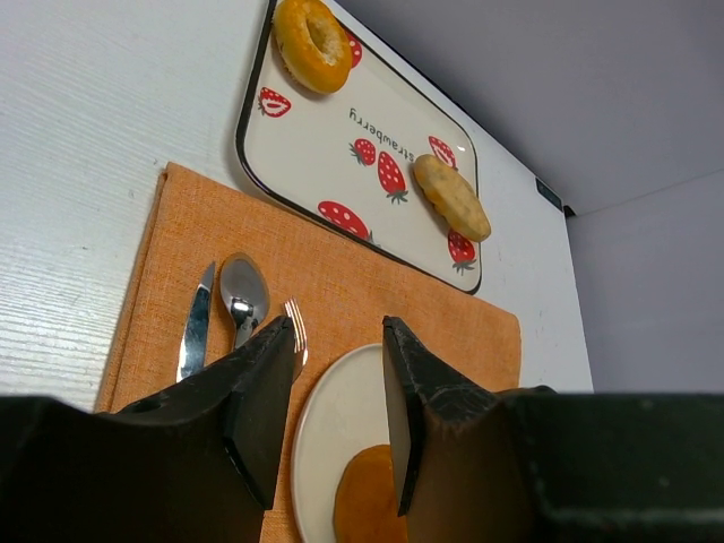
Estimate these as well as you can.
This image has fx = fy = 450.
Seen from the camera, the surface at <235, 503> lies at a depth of 80 millimeters.
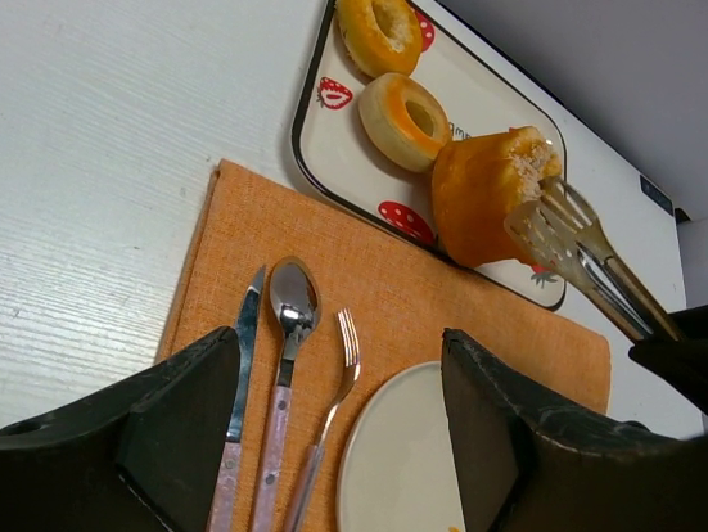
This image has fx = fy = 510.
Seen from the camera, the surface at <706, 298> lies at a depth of 832 millimeters.
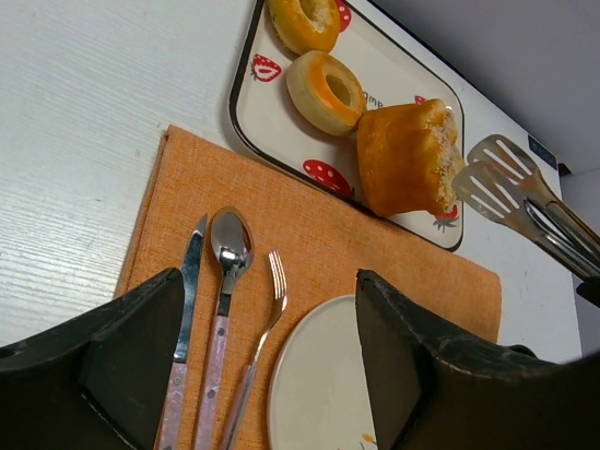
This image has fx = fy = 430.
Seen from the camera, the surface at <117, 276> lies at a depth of 308 millimeters.
